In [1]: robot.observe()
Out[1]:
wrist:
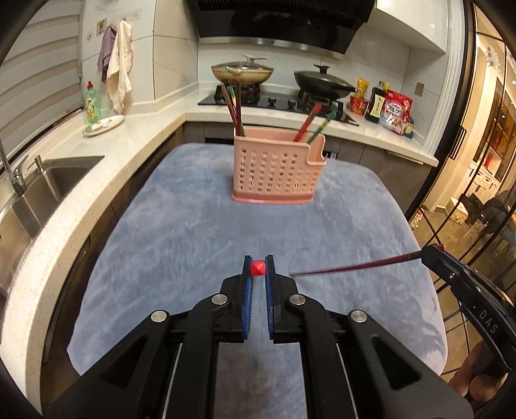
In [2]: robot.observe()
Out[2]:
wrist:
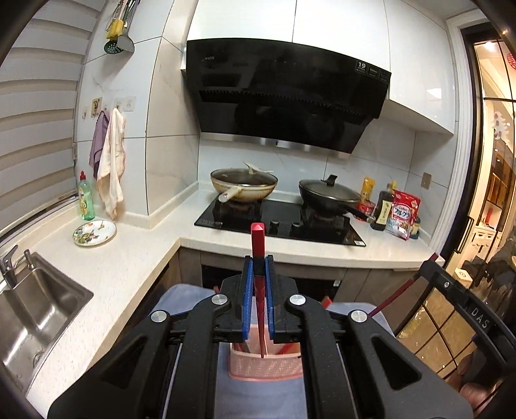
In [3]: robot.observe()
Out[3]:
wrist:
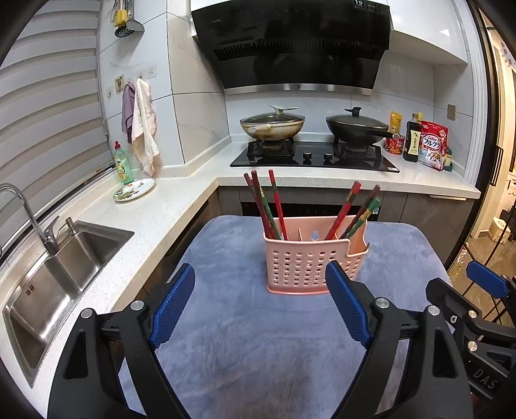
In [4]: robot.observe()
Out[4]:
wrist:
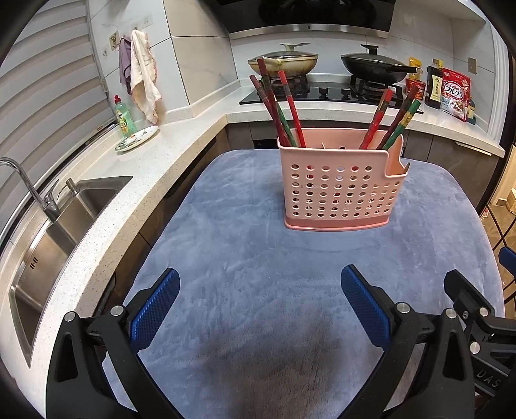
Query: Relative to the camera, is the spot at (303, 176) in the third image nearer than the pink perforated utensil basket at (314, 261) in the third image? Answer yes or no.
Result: No.
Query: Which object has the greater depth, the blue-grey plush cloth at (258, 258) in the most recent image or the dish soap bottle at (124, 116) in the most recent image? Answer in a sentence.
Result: The dish soap bottle is further away.
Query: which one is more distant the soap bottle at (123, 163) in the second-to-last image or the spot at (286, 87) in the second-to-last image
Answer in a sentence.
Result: It's the spot at (286, 87) in the second-to-last image.
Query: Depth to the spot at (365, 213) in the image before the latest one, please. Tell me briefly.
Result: Estimated at 0.260 meters.
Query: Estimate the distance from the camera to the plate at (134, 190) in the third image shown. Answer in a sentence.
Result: It's 0.713 meters away.
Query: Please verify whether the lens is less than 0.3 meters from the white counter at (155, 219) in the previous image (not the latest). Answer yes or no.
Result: No.
